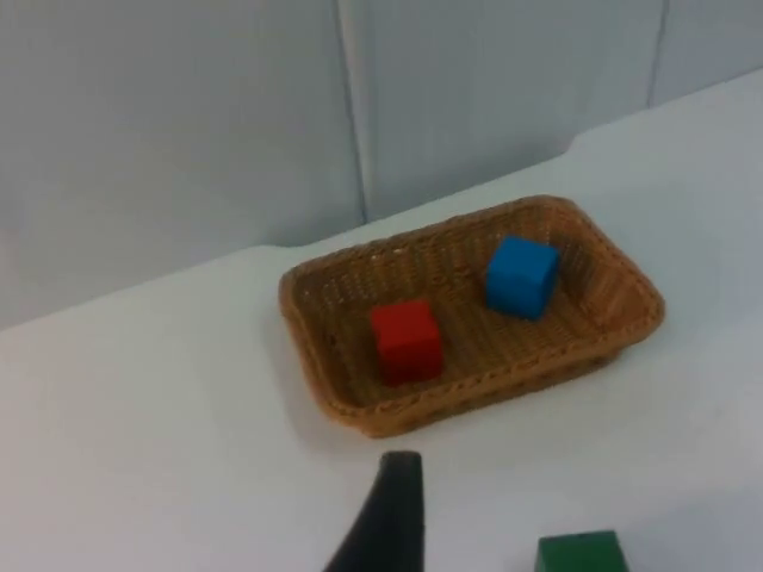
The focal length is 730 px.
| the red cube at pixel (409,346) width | 5.1 cm |
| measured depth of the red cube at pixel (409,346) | 58.2 cm |
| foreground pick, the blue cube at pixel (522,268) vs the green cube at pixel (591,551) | The green cube |
